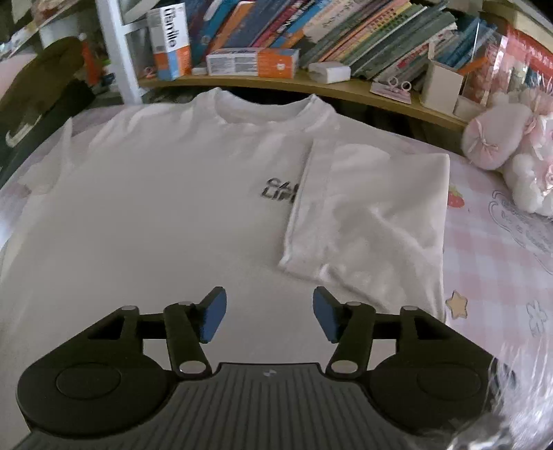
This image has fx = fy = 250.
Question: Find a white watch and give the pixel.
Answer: White watch not visible.

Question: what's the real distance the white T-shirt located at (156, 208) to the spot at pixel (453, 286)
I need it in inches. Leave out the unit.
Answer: 11.3

